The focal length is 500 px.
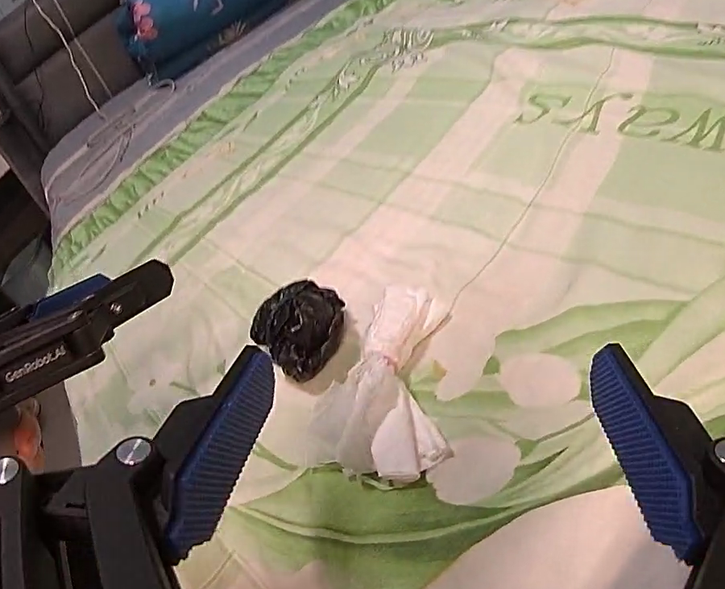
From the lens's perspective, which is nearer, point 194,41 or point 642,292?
point 642,292

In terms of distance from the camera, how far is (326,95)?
739 mm

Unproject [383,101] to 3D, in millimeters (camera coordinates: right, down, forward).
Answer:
(25, -258, 629)

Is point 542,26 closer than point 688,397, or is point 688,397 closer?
point 688,397

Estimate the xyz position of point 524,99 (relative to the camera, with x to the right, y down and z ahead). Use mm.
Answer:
(169, -205, 475)

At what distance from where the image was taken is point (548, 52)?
507mm

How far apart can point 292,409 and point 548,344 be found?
0.184 m

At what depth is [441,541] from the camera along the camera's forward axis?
0.243 metres

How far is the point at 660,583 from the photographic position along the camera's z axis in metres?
0.175

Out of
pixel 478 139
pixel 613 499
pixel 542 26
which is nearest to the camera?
pixel 613 499

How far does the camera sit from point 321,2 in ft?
4.500

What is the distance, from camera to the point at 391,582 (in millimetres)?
238

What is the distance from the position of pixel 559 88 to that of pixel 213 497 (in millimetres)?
505

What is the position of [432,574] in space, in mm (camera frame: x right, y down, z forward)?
(31, 151, 232)

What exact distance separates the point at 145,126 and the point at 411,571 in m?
1.300

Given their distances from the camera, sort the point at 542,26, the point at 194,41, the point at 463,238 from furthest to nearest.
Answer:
the point at 194,41
the point at 542,26
the point at 463,238

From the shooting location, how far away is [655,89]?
384mm

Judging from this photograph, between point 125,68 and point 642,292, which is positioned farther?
point 125,68

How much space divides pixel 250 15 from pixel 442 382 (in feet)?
5.274

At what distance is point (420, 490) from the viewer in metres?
0.269

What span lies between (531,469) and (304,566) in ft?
0.470

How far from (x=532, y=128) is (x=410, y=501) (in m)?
0.357

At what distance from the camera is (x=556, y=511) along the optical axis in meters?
0.225
